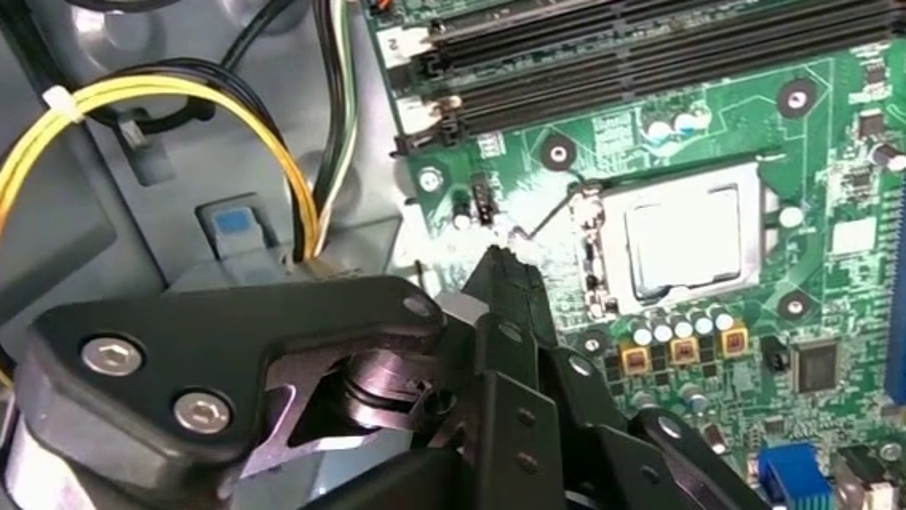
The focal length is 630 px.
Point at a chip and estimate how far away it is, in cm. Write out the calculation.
Location: (817, 358)
Endpoints: (796, 367), (838, 367)
Span in pixels = 838 − 796 = 42 px
Actual span ≈ 1.6 cm
Depth = focal length × actual span / span in pixels = 630 × 1.6 / 42 = 24.0 cm
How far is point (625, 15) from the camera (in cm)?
18.3
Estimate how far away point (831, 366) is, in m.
0.244
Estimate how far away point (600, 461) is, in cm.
9.6
